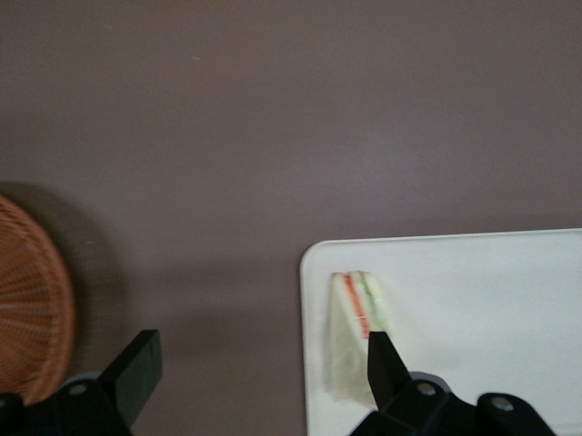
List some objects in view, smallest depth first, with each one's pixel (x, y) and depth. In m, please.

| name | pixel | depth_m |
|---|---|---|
| brown wicker basket | [37, 309] | 0.399 |
| white tray | [481, 313] | 0.428 |

